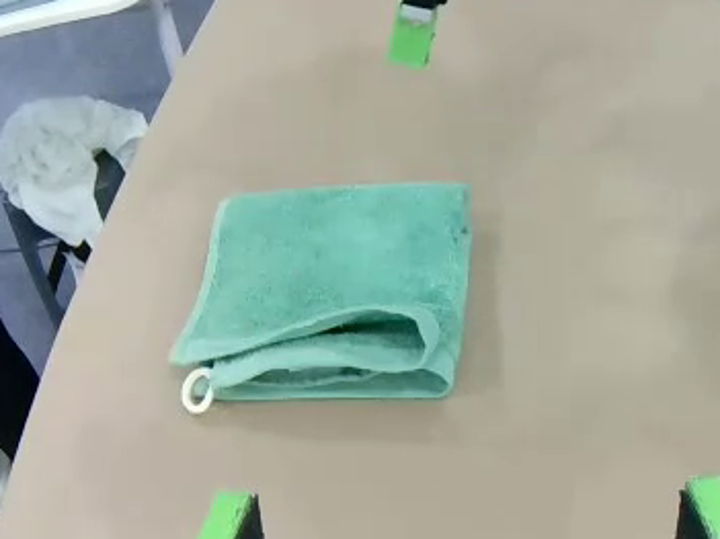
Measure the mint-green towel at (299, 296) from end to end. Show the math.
Real size ≈ 19.4 cm
Edge pixels: (196, 303), (466, 287)
Size in the image = √((466 - 196)² + (303 - 287)²) = 270 px
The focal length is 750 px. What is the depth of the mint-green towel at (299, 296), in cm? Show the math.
Distance from the camera = focal length · real size / size in the image = 750 · 19.4 / 270 = 53.9 cm
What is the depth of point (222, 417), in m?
0.456
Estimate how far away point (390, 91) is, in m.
0.670
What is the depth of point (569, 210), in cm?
56.2
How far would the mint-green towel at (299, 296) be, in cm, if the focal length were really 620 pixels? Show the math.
Distance from the camera = focal length · real size / size in the image = 620 · 19.4 / 270 = 44.5 cm
